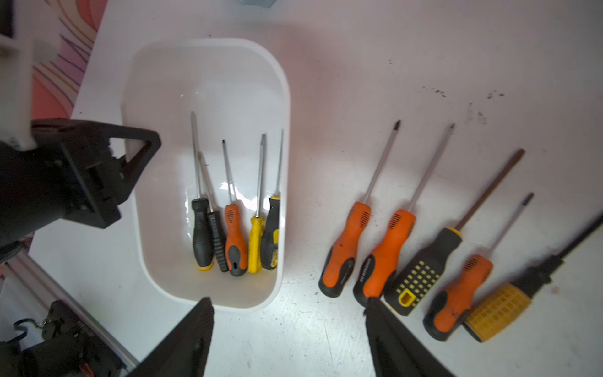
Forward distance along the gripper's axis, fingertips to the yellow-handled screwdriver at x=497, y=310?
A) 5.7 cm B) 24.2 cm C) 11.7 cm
A)
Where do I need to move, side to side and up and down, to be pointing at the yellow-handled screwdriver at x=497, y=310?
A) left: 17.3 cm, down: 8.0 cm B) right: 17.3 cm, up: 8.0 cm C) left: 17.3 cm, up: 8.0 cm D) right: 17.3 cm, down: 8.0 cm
D)
